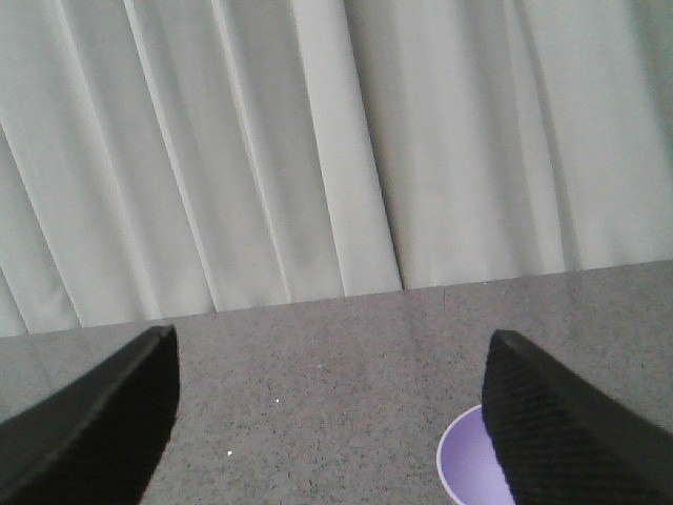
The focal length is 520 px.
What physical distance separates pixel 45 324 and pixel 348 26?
76.6 centimetres

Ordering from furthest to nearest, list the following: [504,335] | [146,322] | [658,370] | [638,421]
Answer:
[146,322] → [658,370] → [504,335] → [638,421]

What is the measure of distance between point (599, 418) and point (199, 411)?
60.0cm

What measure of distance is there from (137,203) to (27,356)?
0.327 m

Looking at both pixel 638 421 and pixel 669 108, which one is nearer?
pixel 638 421

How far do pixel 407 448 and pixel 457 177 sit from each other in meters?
0.410

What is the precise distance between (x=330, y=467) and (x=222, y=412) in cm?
17.7

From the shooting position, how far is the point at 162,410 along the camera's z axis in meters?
0.107

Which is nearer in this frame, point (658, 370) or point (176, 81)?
point (658, 370)

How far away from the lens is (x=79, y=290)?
944mm

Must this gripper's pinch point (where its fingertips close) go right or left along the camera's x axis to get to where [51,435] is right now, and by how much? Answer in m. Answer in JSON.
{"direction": "left", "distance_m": 0.040}

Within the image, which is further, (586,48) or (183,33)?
(183,33)

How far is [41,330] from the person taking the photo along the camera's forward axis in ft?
3.240

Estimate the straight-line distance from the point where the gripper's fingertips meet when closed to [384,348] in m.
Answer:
0.553

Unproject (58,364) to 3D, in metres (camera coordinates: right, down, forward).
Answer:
(-0.439, 0.206, 0.832)

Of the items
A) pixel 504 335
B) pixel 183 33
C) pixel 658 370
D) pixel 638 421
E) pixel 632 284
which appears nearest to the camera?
pixel 638 421

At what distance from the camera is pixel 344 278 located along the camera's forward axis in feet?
2.724

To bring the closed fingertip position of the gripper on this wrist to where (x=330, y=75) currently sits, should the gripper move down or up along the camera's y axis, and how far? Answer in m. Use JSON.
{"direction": "up", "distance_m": 0.256}

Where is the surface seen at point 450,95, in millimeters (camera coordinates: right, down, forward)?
(161, -195, 728)

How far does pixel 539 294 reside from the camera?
70.4 cm

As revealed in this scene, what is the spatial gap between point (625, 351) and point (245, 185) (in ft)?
1.843

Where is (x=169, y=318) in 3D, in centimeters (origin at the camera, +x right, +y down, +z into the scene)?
(-29.1, 14.7, 92.0)

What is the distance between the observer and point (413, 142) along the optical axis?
2.502 feet

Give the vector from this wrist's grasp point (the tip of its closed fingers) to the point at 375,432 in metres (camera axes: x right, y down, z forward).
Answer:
(0.040, 0.165, 0.392)

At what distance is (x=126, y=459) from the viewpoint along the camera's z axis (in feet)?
0.298

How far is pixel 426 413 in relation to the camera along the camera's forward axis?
523 mm

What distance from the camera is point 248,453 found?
1.719ft
